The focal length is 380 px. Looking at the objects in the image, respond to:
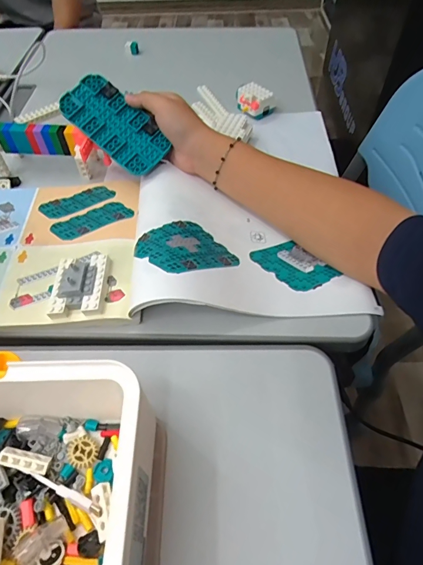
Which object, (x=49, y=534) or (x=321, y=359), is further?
(x=321, y=359)

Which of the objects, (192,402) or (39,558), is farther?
(192,402)

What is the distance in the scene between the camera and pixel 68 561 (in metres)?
0.229

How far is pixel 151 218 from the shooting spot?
0.385 metres

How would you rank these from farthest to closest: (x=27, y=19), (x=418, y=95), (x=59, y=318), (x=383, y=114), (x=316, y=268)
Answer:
(x=27, y=19), (x=383, y=114), (x=418, y=95), (x=316, y=268), (x=59, y=318)

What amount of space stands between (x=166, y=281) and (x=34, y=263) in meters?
0.151

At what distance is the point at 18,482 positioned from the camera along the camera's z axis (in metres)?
0.252

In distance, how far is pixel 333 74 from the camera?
124.2cm

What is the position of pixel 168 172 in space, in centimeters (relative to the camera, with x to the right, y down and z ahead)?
(-5.0, -12.7, 43.5)

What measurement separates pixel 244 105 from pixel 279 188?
23.2cm

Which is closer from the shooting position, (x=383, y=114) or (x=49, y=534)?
(x=49, y=534)

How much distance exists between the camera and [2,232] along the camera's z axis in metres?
0.414

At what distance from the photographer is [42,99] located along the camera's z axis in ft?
2.131

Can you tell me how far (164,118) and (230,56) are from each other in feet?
1.679

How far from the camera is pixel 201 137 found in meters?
0.397

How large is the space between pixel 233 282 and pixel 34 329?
7.33 inches

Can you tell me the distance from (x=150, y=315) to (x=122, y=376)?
12.1 cm

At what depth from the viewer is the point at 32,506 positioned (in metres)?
0.248

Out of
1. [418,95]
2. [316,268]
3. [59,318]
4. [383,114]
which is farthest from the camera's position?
[383,114]

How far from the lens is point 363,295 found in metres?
0.365

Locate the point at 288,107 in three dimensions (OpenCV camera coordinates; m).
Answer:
(0.168, -0.383, 0.827)

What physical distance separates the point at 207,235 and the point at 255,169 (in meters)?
0.085

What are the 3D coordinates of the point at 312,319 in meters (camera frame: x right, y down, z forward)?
(0.093, 0.034, 0.348)
